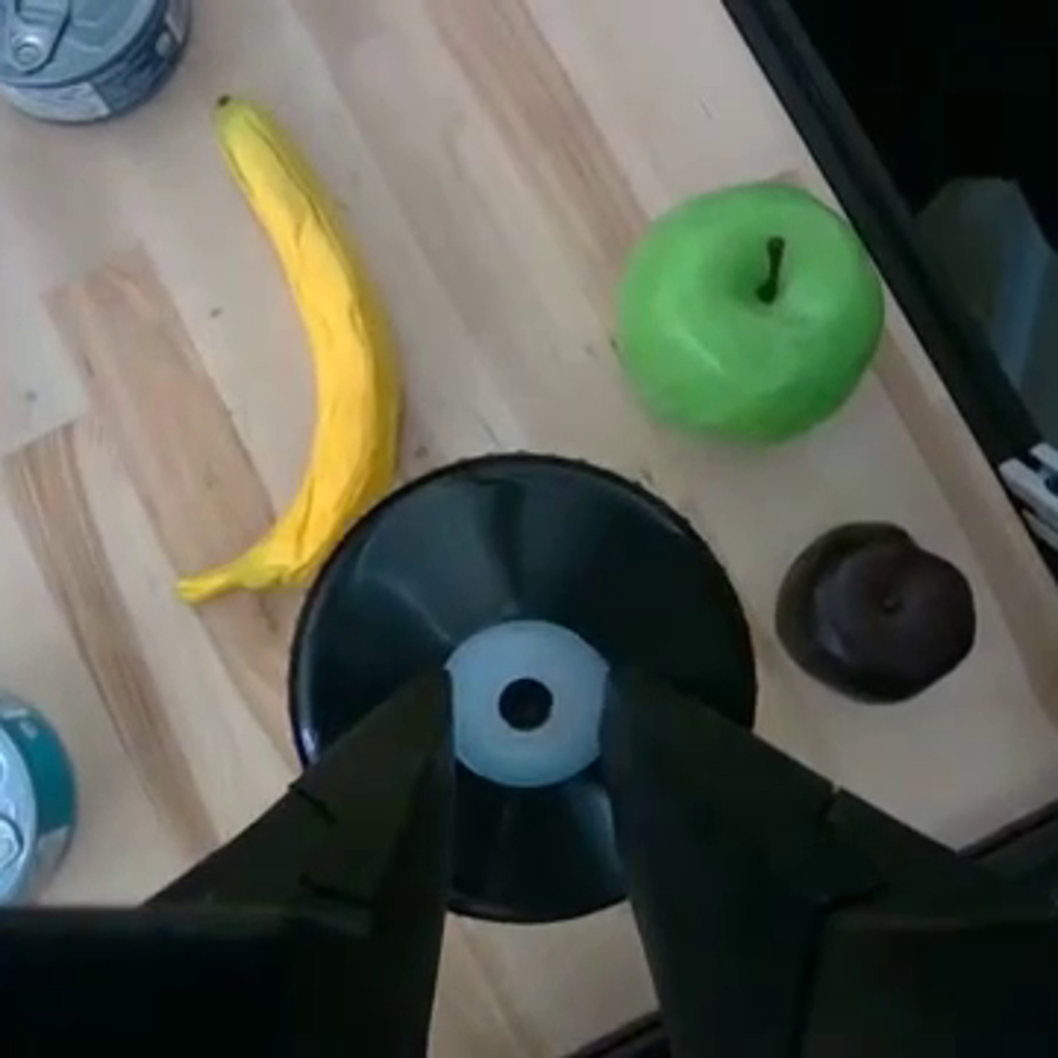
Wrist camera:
- Suppose the robot picks up the black disc, then the banana. Which way does its hand move between the picks, right or left?
- left
- Subtracting the camera distance of the banana from that of the black disc, is the result positive or negative?
- negative
- True or false: from the camera, it is false that the green apple is right of the black disc?
- false
- Which should a helper touch first if told to work through the objects from left to right in this photo, the banana or the green apple?
- the banana
- For which would a laser rangefinder at the camera measure a shorter light flight time: the black disc or the green apple?
- the black disc
